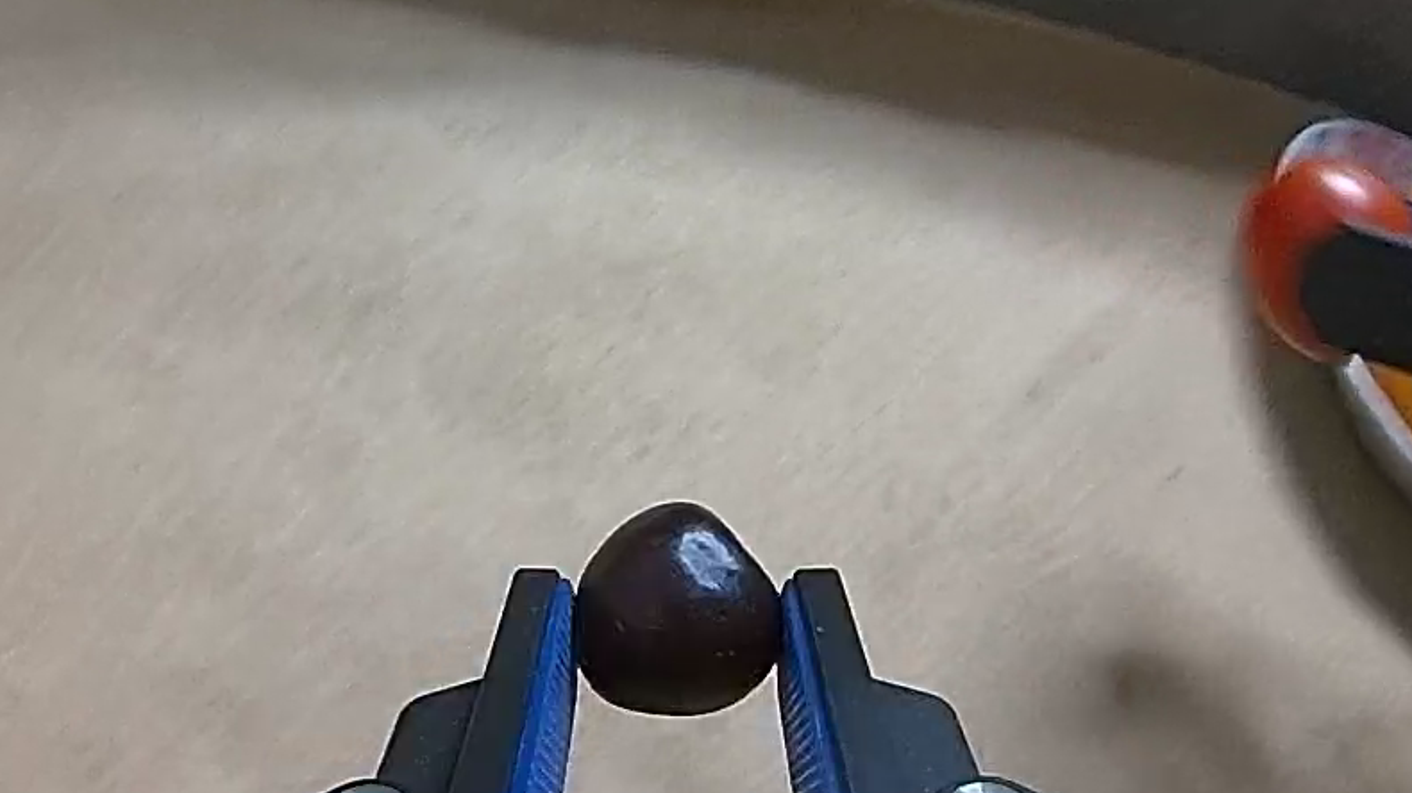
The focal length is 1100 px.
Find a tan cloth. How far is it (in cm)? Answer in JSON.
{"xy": [49, 338], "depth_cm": 16.9}
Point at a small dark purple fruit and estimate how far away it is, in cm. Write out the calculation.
Location: (674, 597)
Endpoints: (677, 502), (677, 715)
Span in pixels = 715 − 502 = 213 px
Real span ≈ 2.4 cm
Distance = focal length × real span ÷ span in pixels = 1100 × 2.4 ÷ 213 = 12.4 cm
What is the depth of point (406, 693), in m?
0.149
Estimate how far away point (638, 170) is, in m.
0.232
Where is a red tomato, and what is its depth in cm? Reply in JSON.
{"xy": [1309, 202], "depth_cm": 14.8}
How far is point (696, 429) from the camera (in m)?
0.194
